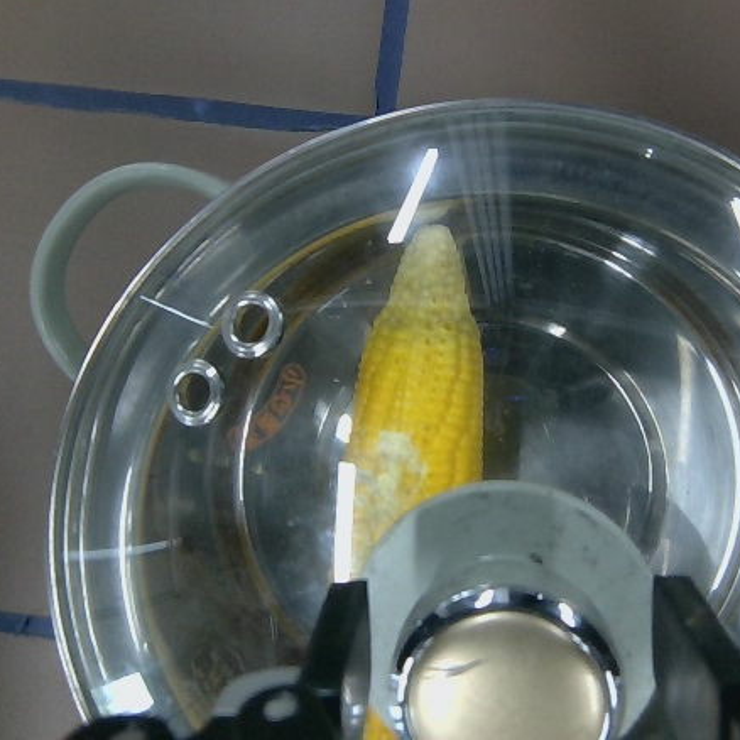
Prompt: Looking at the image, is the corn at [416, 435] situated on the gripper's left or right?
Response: Confirmed: left.

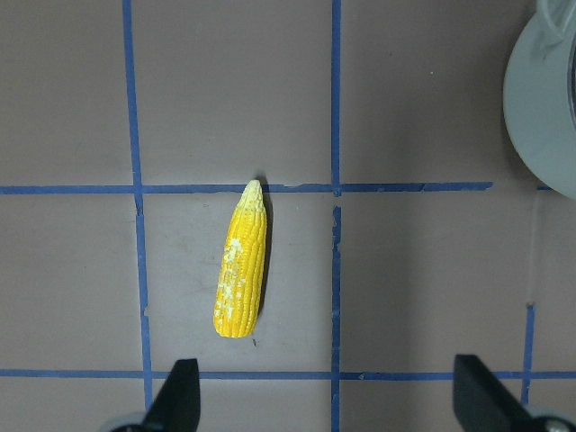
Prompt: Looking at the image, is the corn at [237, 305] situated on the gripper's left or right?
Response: Confirmed: left.

